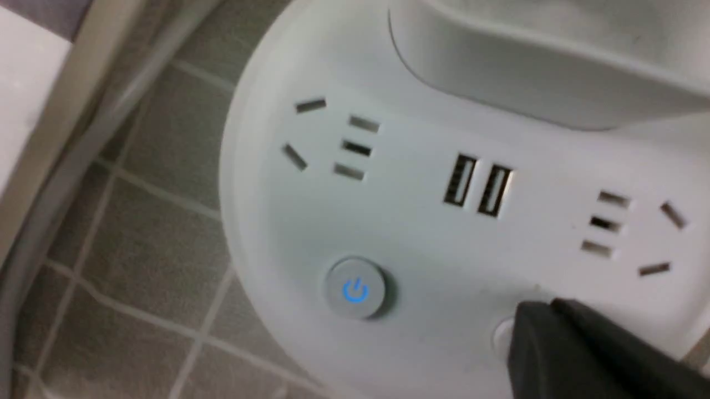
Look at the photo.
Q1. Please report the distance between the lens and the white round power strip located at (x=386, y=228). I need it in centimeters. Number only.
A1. 12.7

